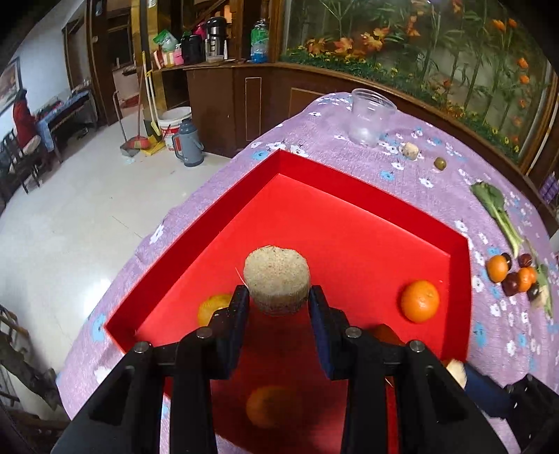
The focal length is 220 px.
The estimated depth of the surface at (262, 194) from the camera is 8.7in.
The estimated depth of the surface at (330, 153) from the camera is 11.3in.
The depth of the surface at (227, 65) is 38.6in.
A string stretched from the surface at (212, 317) to the surface at (341, 219) would measure 6.3in.
